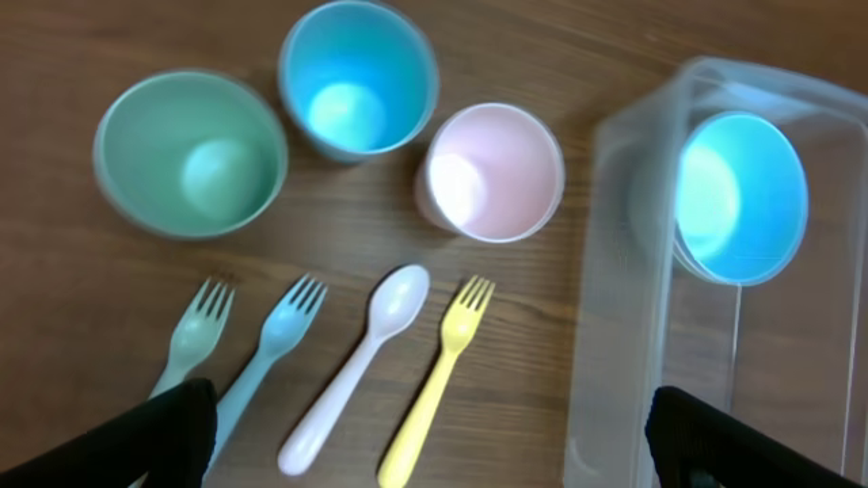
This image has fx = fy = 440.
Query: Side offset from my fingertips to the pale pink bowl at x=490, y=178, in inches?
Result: Right by 1.5 inches.
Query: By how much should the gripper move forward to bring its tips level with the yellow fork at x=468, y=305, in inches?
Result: Around 7.8 inches.
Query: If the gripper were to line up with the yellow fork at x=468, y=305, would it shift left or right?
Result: Right.
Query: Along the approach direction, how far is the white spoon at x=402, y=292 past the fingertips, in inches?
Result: Around 7.3 inches.
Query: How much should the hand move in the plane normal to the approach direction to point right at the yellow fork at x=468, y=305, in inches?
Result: Right by 0.9 inches, down by 4.2 inches.
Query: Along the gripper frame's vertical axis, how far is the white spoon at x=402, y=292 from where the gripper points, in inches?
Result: Down by 3.5 inches.
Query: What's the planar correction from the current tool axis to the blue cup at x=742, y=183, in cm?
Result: Right by 25.1 centimetres, down by 3.9 centimetres.
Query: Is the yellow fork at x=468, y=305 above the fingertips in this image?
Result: Yes.
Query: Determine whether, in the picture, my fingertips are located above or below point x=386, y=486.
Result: Above.
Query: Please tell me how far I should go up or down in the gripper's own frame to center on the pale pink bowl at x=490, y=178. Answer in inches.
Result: Down by 0.9 inches.
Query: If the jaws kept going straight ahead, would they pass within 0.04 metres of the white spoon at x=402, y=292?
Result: No.
